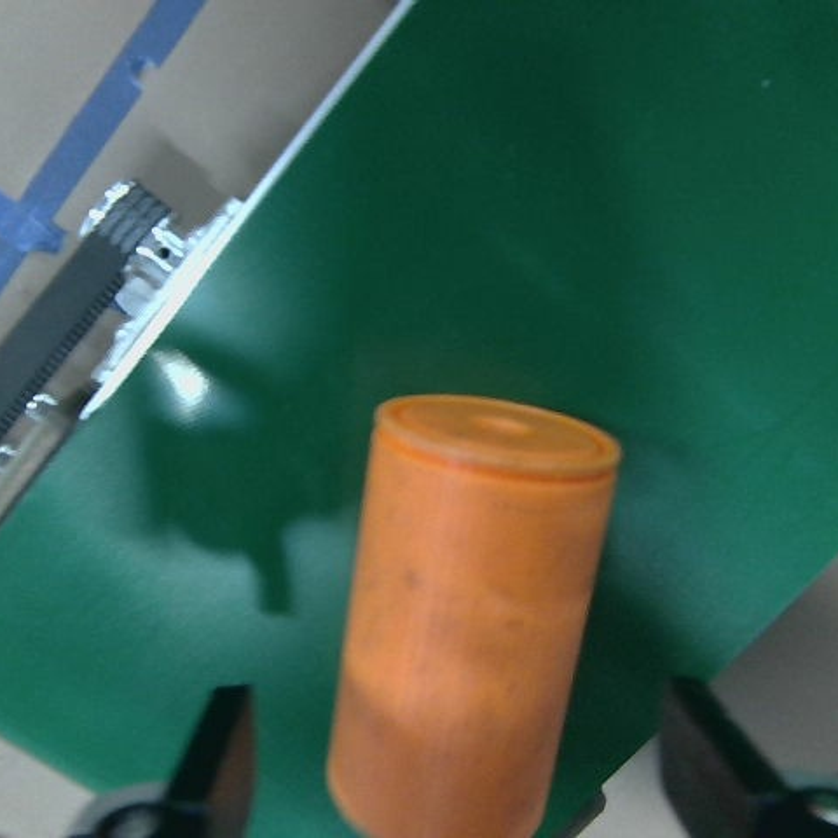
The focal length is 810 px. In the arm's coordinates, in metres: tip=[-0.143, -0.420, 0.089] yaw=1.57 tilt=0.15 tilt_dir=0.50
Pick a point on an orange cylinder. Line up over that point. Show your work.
Orange cylinder: pixel (472, 613)
Going straight down, the gripper lands at: (451, 712)
Error right in the picture ≈ 0.002 m
Error up in the picture ≈ 0.026 m
Picture right, in the arm's axes = (cos(yaw), sin(yaw)) = (cos(1.57), sin(1.57)) = (0.001, 1.000)
Picture up, in the arm's axes = (-sin(yaw), cos(yaw)) = (-1.000, 0.001)
Move = error right × picture right + error up × picture up = 0.002 × (0.001, 1.000) + 0.026 × (-1.000, 0.001) = (-0.026, 0.002) m
Goal = tip + move = (-0.143, -0.420) + (-0.026, 0.002) = (-0.169, -0.418) m
Length of the move = √((-0.026)² + 0.002²) = 0.026 m
Lined up to begin with (within 0.02 m)? 0.026 ≥ 0.02, so no
